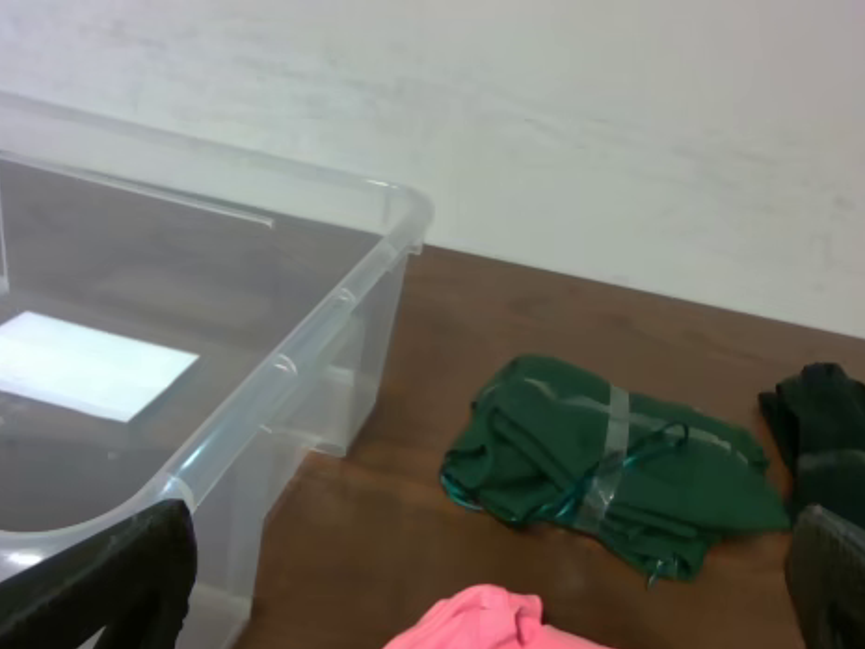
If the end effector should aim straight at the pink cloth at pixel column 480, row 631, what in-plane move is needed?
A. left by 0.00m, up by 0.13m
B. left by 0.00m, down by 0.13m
B.
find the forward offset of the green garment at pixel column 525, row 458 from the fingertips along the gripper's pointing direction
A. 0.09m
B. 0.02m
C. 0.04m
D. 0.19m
D.
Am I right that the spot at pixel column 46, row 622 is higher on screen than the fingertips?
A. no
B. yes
A.
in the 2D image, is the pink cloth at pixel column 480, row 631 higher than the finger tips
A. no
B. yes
A.
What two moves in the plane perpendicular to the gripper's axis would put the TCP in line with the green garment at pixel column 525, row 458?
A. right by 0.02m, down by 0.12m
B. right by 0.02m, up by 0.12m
A.
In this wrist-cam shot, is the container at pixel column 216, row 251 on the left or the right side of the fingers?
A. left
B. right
A.
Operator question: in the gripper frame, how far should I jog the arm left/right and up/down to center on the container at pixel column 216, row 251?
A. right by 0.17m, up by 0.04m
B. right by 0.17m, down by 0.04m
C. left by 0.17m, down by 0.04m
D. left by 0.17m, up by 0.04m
C.
